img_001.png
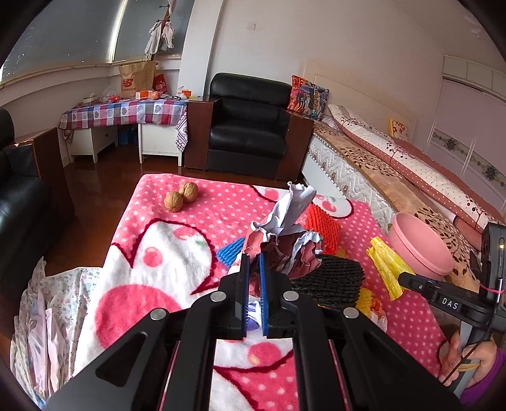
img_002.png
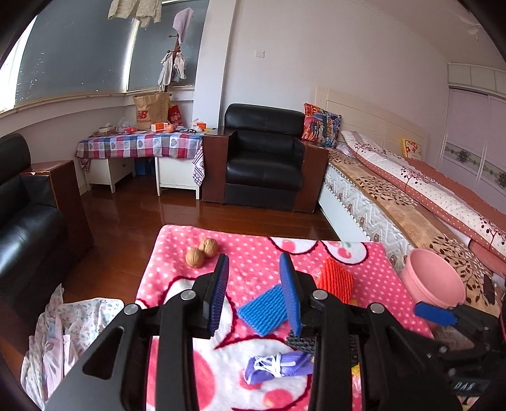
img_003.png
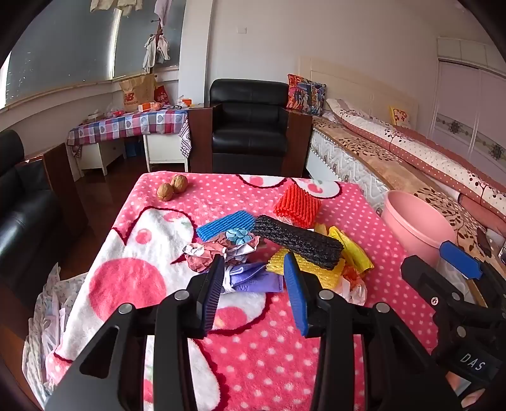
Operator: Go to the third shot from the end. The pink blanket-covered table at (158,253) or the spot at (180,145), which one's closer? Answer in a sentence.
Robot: Measured from the camera, the closer of the spot at (180,145) and the pink blanket-covered table at (158,253) is the pink blanket-covered table at (158,253).
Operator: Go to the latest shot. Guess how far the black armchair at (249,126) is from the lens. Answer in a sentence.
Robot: By my estimate, the black armchair at (249,126) is 152.1 cm from the camera.
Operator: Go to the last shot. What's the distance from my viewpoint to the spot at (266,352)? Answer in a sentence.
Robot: The spot at (266,352) is at a depth of 15.0 cm.
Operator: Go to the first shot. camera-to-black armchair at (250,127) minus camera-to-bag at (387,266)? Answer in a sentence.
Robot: The depth gap between the bag at (387,266) and the farther black armchair at (250,127) is 120.5 cm.
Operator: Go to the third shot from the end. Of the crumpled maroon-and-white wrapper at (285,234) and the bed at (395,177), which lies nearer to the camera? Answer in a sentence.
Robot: The nearer to the camera, of the crumpled maroon-and-white wrapper at (285,234) and the bed at (395,177), is the crumpled maroon-and-white wrapper.
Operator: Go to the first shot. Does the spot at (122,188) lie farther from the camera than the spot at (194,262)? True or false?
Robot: True
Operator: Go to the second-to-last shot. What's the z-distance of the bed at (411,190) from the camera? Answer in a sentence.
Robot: The camera depth at the bed at (411,190) is 77.6 cm.
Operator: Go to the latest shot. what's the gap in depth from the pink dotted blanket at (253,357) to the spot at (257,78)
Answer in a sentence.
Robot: The spot at (257,78) sits deeper in the scene than the pink dotted blanket at (253,357), by 151.4 cm.
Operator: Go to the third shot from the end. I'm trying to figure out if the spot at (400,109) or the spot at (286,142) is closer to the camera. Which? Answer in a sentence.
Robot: Comparing how far the spot at (400,109) and the spot at (286,142) are from the camera, the nearer is the spot at (286,142).
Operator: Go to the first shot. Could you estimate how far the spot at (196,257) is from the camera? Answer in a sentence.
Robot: Seen from the camera, the spot at (196,257) lies at a depth of 24.5 cm.
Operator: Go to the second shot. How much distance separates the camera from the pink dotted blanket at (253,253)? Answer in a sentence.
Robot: From where the picture was taken, the pink dotted blanket at (253,253) is about 37.3 cm away.
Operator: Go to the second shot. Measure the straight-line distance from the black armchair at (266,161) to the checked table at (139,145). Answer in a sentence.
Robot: A string stretched from the black armchair at (266,161) to the checked table at (139,145) would measure 101.0 cm.
